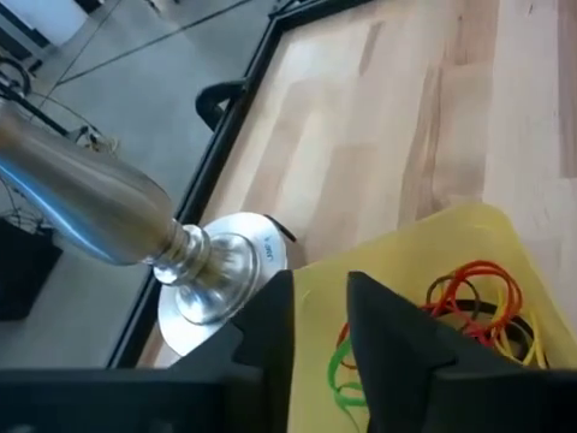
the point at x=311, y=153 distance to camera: 38.1 cm
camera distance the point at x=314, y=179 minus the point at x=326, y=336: 11.6 cm
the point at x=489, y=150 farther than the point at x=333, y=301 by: 4.0 cm
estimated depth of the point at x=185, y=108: 251.5 cm
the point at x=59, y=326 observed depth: 200.6 cm
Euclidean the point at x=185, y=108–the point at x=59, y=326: 146.9 cm
